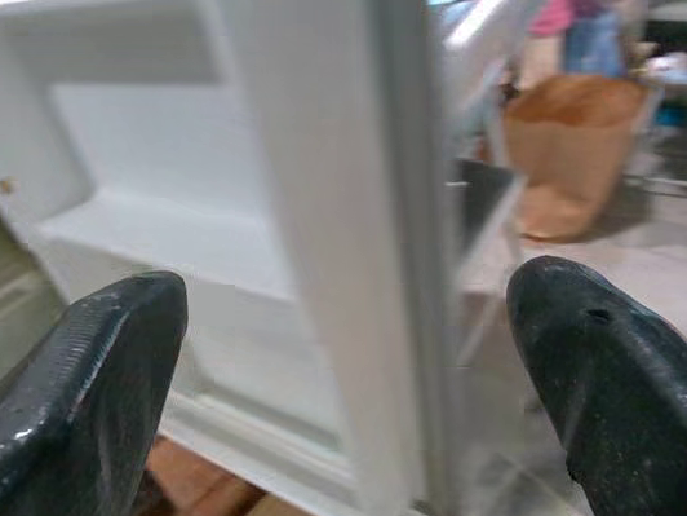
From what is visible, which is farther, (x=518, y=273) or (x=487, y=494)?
(x=487, y=494)

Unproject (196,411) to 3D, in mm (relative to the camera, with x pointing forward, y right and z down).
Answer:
(674, -190, 200)

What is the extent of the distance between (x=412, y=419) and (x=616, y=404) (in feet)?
1.51

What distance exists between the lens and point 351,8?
28.7cm

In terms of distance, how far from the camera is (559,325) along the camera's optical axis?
8.4 centimetres

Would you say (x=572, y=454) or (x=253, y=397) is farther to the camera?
(x=253, y=397)

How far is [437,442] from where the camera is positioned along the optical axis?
20.67 inches

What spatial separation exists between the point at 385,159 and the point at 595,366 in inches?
11.68

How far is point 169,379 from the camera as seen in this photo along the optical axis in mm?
89

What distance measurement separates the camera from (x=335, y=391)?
0.41m

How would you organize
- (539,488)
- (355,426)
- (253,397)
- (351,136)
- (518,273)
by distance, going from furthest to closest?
(539,488)
(253,397)
(355,426)
(351,136)
(518,273)

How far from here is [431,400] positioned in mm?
493

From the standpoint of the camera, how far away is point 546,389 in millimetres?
87

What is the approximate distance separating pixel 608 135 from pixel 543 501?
0.73 m

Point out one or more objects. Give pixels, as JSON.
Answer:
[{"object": "open fridge door", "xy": [332, 211]}]

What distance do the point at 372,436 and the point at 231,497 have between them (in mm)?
455

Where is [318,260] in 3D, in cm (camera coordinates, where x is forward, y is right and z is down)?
(36.1, -1.7, 0.2)

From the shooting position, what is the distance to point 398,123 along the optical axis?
346 mm
